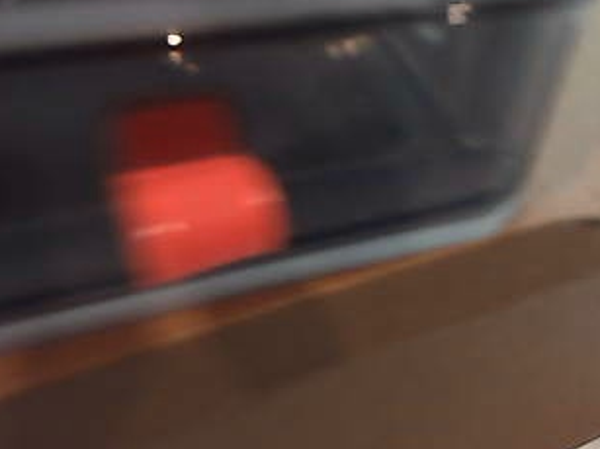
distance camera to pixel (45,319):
13.2 cm.
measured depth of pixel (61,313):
13.2 cm.
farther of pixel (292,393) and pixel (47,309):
Pixel (292,393).
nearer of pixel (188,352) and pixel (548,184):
Pixel (188,352).
